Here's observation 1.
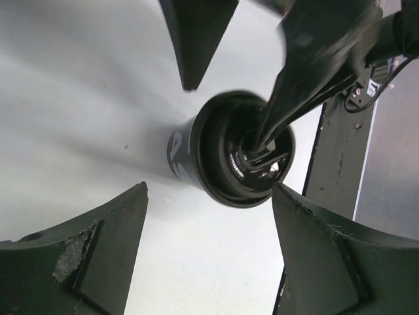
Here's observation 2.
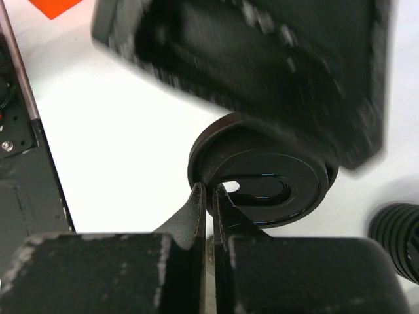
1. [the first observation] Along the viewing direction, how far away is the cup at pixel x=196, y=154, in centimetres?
roughly 17.2 cm
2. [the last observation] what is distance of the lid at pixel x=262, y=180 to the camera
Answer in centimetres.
roughly 14.3 cm
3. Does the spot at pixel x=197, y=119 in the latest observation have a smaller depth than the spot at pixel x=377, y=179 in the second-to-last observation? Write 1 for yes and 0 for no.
1
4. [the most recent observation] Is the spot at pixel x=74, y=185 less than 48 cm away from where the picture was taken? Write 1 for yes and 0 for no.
1
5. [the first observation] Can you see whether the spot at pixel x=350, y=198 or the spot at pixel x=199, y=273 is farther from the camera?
the spot at pixel x=350, y=198
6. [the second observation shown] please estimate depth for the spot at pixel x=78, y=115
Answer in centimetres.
roughly 38.5 cm
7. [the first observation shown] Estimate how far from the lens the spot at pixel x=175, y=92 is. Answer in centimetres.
roughly 26.8 cm
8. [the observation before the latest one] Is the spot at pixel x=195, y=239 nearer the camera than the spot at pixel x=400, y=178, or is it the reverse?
the spot at pixel x=195, y=239
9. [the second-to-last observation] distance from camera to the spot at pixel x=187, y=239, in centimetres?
roughly 27.4 cm
